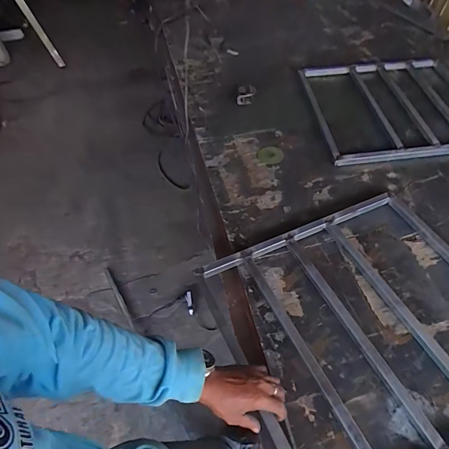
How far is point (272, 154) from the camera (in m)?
1.018
